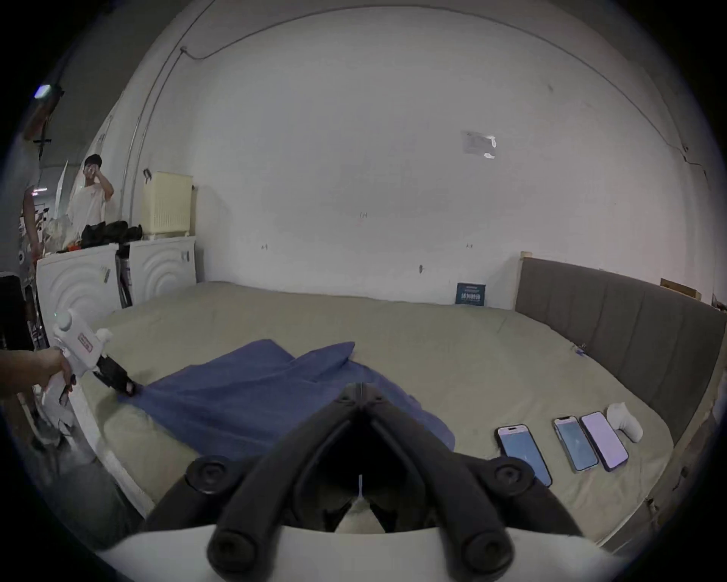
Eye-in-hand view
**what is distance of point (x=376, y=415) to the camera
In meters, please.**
0.078 m.

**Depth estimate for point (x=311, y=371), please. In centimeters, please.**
45.7 cm.

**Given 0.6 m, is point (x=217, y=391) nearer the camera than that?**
Yes.

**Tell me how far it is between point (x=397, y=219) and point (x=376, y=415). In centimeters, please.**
115.4 cm.

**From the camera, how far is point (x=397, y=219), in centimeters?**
112.9 cm.

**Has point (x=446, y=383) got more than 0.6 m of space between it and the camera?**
No.

